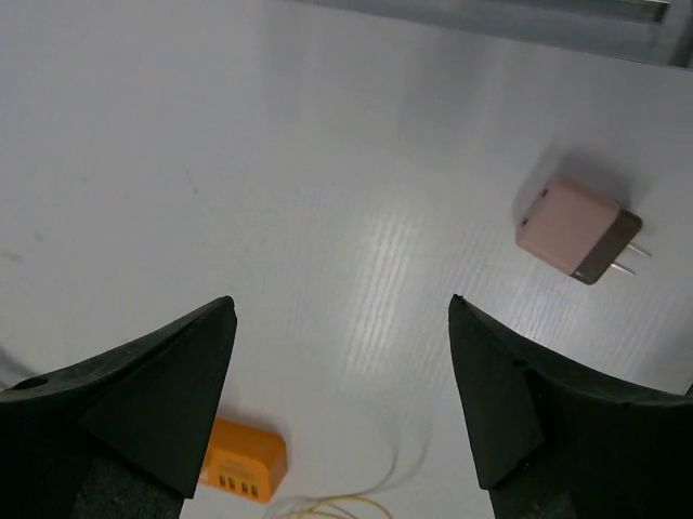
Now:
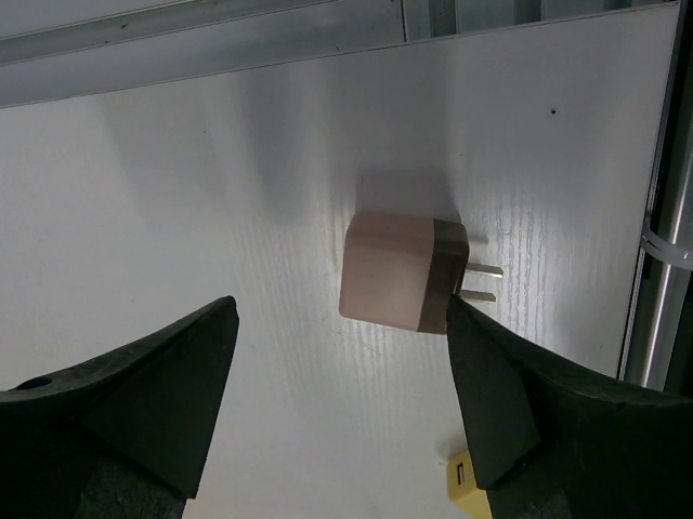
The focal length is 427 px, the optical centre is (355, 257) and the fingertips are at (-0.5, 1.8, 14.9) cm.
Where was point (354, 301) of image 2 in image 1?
[534, 237]
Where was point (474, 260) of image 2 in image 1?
[635, 241]
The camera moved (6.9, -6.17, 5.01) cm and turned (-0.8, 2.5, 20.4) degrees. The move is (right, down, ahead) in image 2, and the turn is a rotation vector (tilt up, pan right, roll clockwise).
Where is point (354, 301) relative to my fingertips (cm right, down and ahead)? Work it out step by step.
Same point in image 1: (534, 237)
Lens distortion: small
Without the rotation = (534, 237) rotated by (0.8, -2.5, -20.4) degrees = (494, 174)
Parallax in x = 494 - 354 = 140 px
Pixels from centre = 494 - 355 = 139 px
Depth = (focal length * move right - pixels from centre * move ahead) / parallax = (427 * 6.9 - 139 * 5.01) / 140 = (2946.3 - 696.39) / 140 = 2249.91 / 140 = 16.1 cm
Right of the camera = (x - centre x) * depth / focal length = (354 - 355) * 16.1 / 427 = 0.0 cm
Down from the camera = (y - centre y) * depth / focal length = (301 - 257) * 16.1 / 427 = 1.7 cm
Offset = (right, down, depth) - fingertips = (0.0, 1.7, 16.1) - (-0.5, 1.8, 14.9) = (0.5, -0.1, 1.2) cm
Between the fingers? maybe
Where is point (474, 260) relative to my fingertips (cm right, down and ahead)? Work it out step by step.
Same point in image 1: (635, 241)
Lens distortion: small
Without the rotation = (635, 241) rotated by (0.8, -2.5, -20.4) degrees = (587, 145)
Parallax in y = 145 - 260 = -115 px
Pixels from centre = 145 - 257 = -112 px
Depth = (focal length * move down - pixels from centre * move ahead) / parallax = (427 * (-6.17) - (-112) * 5.01) / (-115) = (-2634.59 - (-561.12)) / (-115) = -2073.47 / (-115) = 18.0 cm
Right of the camera = (x - centre x) * depth / focal length = (474 - 355) * 18.0 / 427 = 5.0 cm
Down from the camera = (y - centre y) * depth / focal length = (260 - 257) * 18.0 / 427 = 0.1 cm
Offset = (right, down, depth) - fingertips = (5.0, 0.1, 18.0) - (-0.5, 1.8, 14.9) = (5.5, -1.7, 3.1) cm
Between the fingers? no
